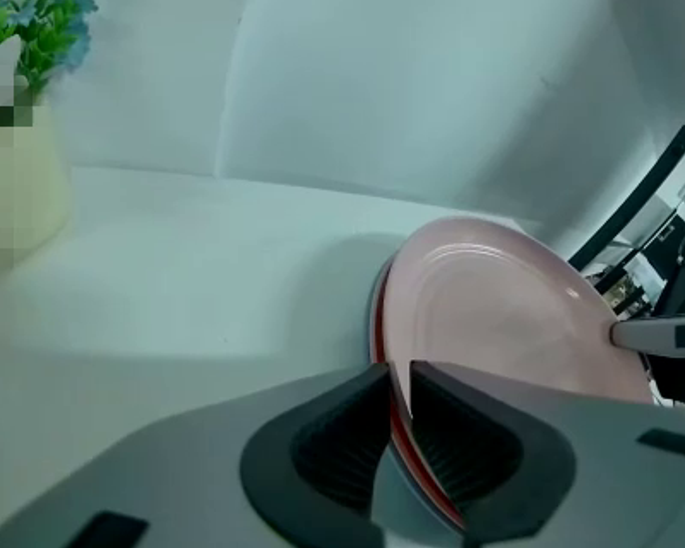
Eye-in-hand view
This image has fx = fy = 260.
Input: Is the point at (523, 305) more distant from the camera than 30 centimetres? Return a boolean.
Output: False
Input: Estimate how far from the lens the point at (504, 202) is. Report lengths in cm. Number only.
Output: 67.7
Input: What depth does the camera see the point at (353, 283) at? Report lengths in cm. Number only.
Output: 20.1
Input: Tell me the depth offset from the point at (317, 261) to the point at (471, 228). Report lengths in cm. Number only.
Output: -2.7
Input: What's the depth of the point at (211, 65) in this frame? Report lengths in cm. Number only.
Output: 15.3
